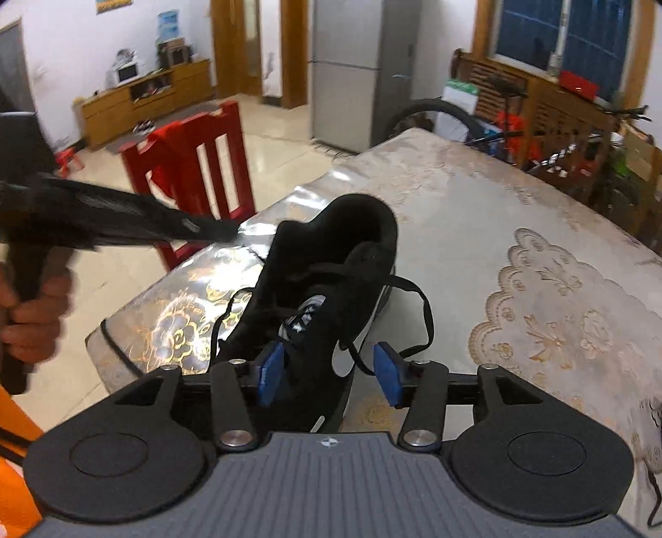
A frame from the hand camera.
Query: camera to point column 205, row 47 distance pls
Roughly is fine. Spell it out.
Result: Two hundred ninety-five centimetres.
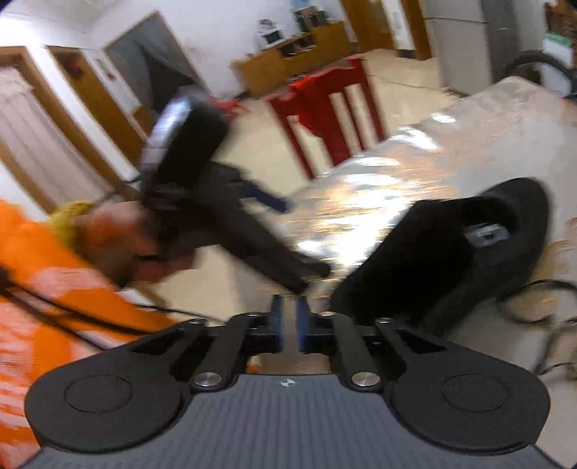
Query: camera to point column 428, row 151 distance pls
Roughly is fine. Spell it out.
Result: Thirty-seven centimetres.
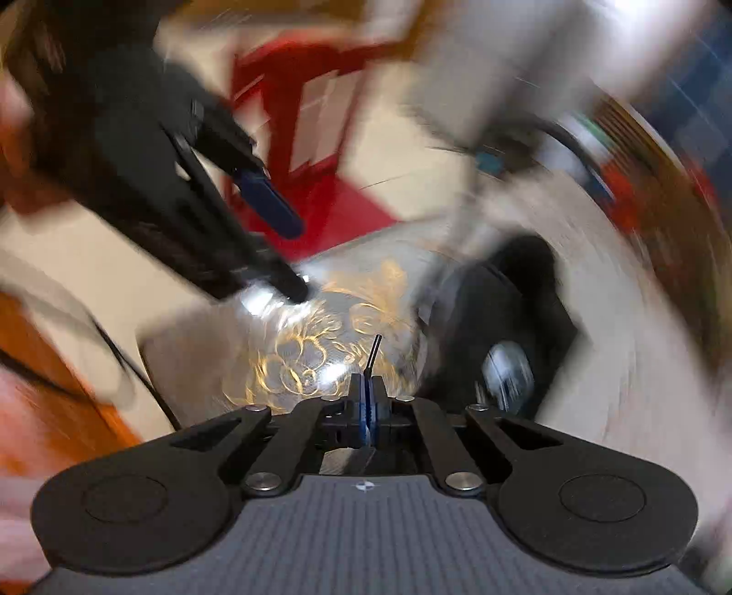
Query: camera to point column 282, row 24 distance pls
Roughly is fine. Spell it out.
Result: Two hundred forty-eight centimetres.
